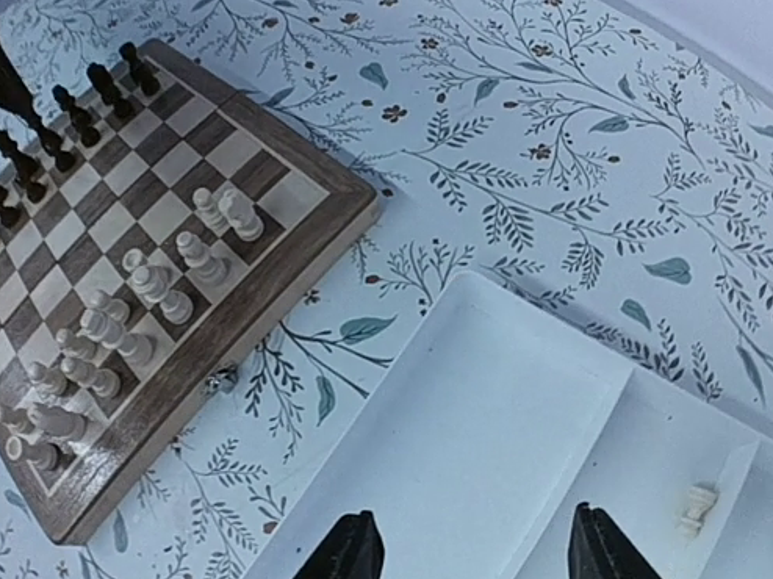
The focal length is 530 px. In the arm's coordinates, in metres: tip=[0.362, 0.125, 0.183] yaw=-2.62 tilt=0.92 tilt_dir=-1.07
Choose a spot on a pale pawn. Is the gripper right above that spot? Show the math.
Pale pawn: pixel (208, 269)
Spot straight below the gripper: (464, 526)
Error right in the image: about -0.137 m
Error up in the image: about 0.127 m
Image right, in the arm's axes = (cos(yaw), sin(yaw)) = (cos(-2.62), sin(-2.62)) = (-0.867, -0.498)
Image up, in the arm's axes = (-sin(yaw), cos(yaw)) = (0.498, -0.867)
Move = error right * image right + error up * image up = -0.137 * (-0.867, -0.498) + 0.127 * (0.498, -0.867) = (0.182, -0.042) m
Target = tip + move = (0.362, 0.125) + (0.182, -0.042) = (0.544, 0.083) m
Distance to move = sqrt(0.182^2 + (-0.042)^2) = 0.187 m
Lined up (within 0.02 m)? 0.187 >= 0.02, so no
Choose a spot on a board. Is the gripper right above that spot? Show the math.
Board: pixel (196, 136)
Spot straight below the gripper: (464, 526)
Error right in the image: about -0.180 m
Error up in the image: about 0.236 m
Image right, in the arm's axes = (cos(yaw), sin(yaw)) = (cos(-2.62), sin(-2.62)) = (-0.867, -0.498)
Image up, in the arm's axes = (-sin(yaw), cos(yaw)) = (0.498, -0.867)
Move = error right * image right + error up * image up = -0.180 * (-0.867, -0.498) + 0.236 * (0.498, -0.867) = (0.274, -0.115) m
Target = tip + move = (0.362, 0.125) + (0.274, -0.115) = (0.636, 0.010) m
Distance to move = sqrt(0.274^2 + (-0.115)^2) = 0.297 m
Lined up (within 0.02 m)? 0.297 >= 0.02, so no
